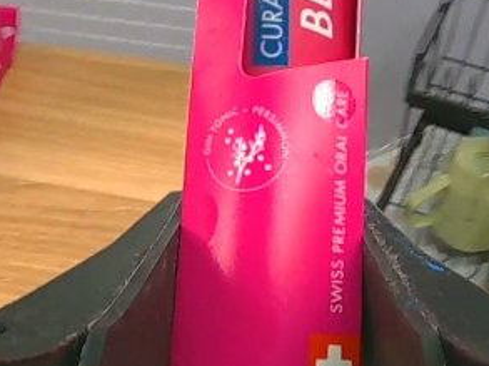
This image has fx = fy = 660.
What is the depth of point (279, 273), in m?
0.114
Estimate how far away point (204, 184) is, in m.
0.121
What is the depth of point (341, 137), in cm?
12.2
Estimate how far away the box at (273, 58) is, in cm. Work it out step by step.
Real size ≈ 3.4 cm
Edge pixels: (194, 56), (367, 61)
Apparent size = √((367 − 194)² + (61 − 56)²) = 173 px
Distance = focal length × real size / apparent size = 660 × 3.4 / 173 = 13.0 cm
